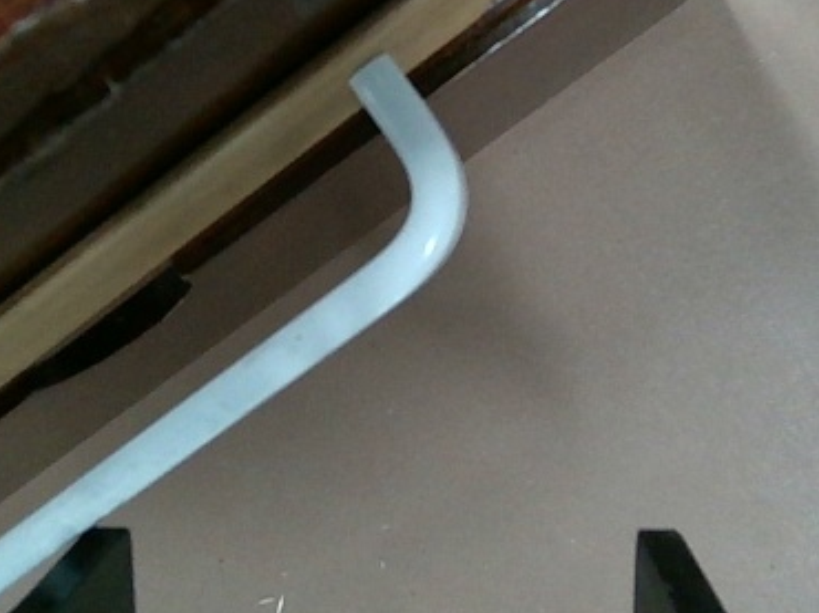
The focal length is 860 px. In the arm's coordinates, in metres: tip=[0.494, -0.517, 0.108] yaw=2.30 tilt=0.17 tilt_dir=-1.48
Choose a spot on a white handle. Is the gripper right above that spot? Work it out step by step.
White handle: pixel (421, 246)
Going straight down, the gripper lands at: (455, 444)
Offset right in the picture ≈ 0.015 m (as if seen from straight overhead; perspective puts the point's pixel left of the landing spot)
Offset up in the picture ≈ 0.062 m
Picture right, in the arm's axes = (cos(yaw), sin(yaw)) = (cos(2.30), sin(2.30)) = (-0.666, 0.746)
Picture up, in the arm's axes = (-sin(yaw), cos(yaw)) = (-0.746, -0.666)
Move = offset right * picture right + offset up * picture up = 0.015 * (-0.666, 0.746) + 0.062 * (-0.746, -0.666) = (-0.056, -0.030) m
Target = tip + move = (0.494, -0.517) + (-0.056, -0.030) = (0.438, -0.547) m
Distance to move = sqrt((-0.056)^2 + (-0.030)^2) = 0.064 m
Lined up (within 0.02 m)? 0.064 >= 0.02, so no
